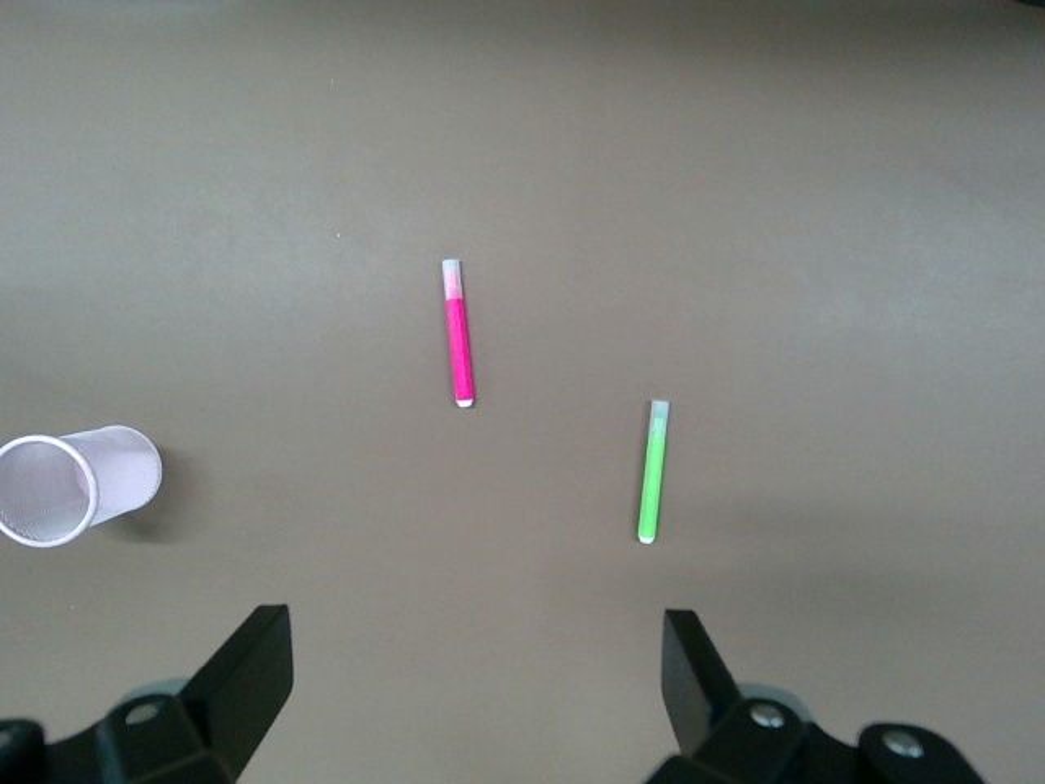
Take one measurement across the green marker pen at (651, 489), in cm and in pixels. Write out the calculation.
Real size ≈ 13.2 cm
Endpoints: (646, 543), (660, 400)
Size in the image = √((660 − 646)² + (543 − 400)²) = 144 px
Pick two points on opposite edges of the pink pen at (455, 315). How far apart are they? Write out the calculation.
Real size ≈ 13.1 cm
Endpoints: (450, 259), (465, 406)
Size in the image = √((465 − 450)² + (406 − 259)²) = 148 px
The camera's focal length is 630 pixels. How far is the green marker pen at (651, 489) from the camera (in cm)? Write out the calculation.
Depth = focal length × real size ÷ size in the image = 630 × 13.2 ÷ 144 = 57.8 cm
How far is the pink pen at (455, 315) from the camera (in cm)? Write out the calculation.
Depth = focal length × real size ÷ size in the image = 630 × 13.1 ÷ 148 = 55.8 cm
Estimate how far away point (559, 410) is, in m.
0.58
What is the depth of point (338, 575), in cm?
60.0
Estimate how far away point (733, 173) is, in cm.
56.0
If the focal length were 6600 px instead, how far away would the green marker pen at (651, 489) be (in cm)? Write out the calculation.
Depth = focal length × real size ÷ size in the image = 6600 × 13.2 ÷ 144 = 605.0 cm
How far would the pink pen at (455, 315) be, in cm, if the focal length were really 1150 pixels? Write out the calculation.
Depth = focal length × real size ÷ size in the image = 1150 × 13.1 ÷ 148 = 101.8 cm
